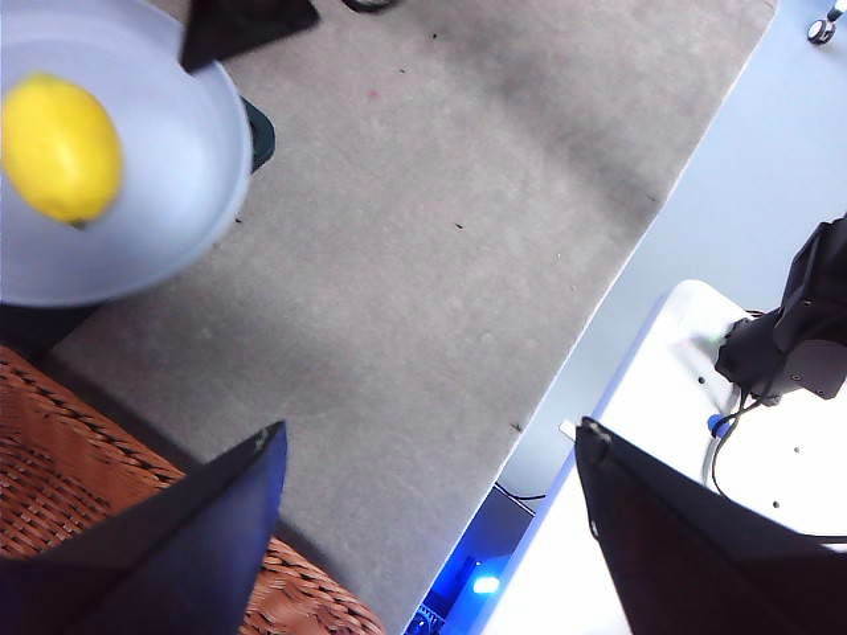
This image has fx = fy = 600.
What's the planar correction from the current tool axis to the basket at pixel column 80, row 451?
Move 18.9 cm to the left and 10.8 cm down.
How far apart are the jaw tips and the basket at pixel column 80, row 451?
My estimate: 27.1 cm.
